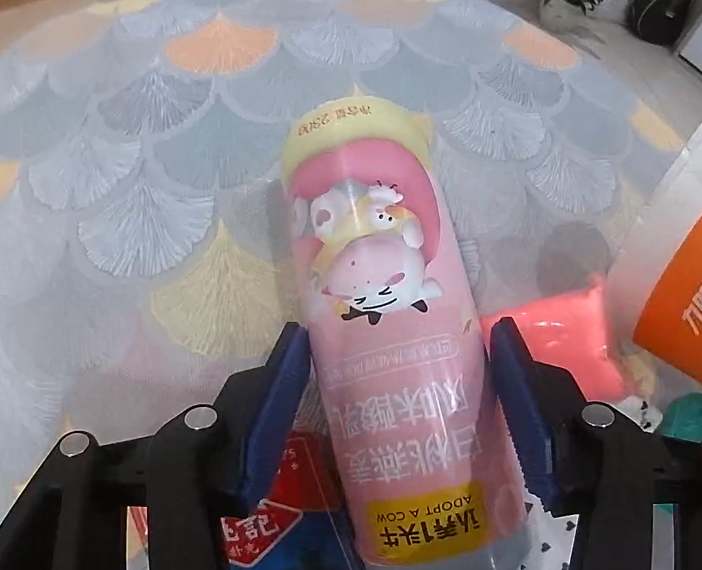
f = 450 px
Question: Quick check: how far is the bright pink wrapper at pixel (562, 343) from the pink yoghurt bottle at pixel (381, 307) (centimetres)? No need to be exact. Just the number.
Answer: 7

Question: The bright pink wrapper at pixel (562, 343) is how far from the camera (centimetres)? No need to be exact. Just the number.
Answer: 14

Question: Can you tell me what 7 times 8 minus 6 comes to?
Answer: It comes to 50

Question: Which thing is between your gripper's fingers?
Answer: The pink bottle with a cartoon cow on it is between your gripper's fingers.

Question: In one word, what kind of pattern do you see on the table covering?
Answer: Scalloped

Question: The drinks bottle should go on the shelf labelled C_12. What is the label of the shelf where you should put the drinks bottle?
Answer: Shelf C_12

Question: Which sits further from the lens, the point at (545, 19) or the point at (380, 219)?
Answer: point at (545, 19)

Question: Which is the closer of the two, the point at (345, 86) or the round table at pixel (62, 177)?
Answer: round table at pixel (62, 177)

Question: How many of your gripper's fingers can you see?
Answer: You can see two gripper fingers.

